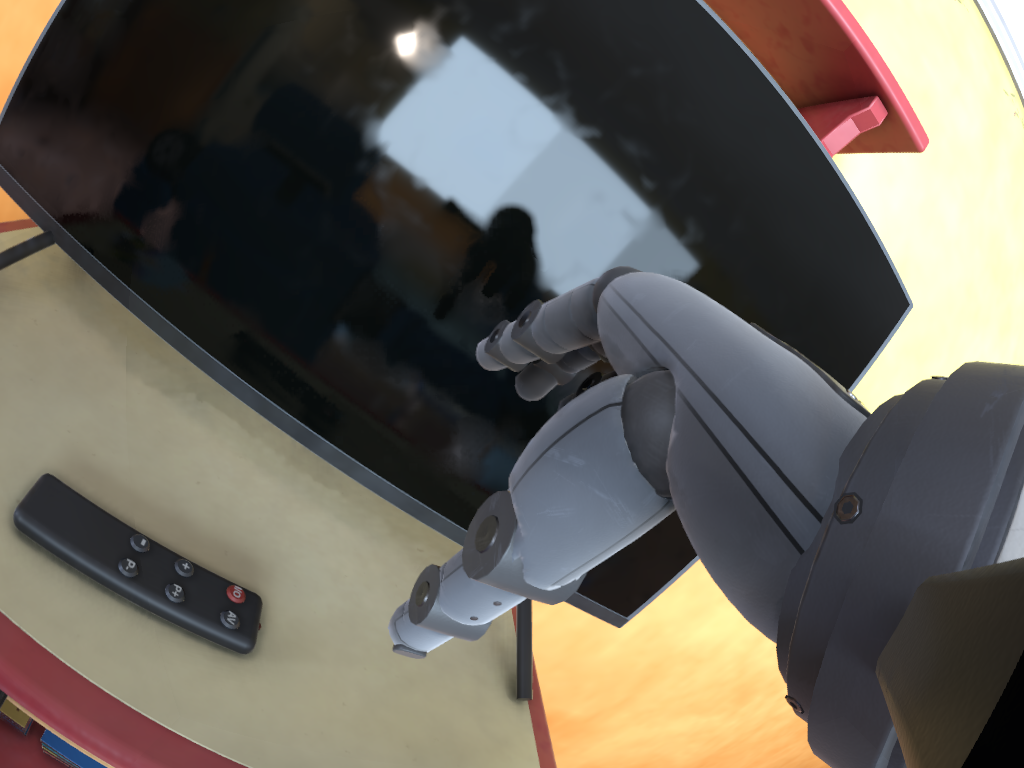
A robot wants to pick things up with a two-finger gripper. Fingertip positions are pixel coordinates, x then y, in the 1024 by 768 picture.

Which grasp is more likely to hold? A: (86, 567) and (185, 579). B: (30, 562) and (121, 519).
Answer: B

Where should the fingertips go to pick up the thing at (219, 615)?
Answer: [[108, 620], [176, 542]]

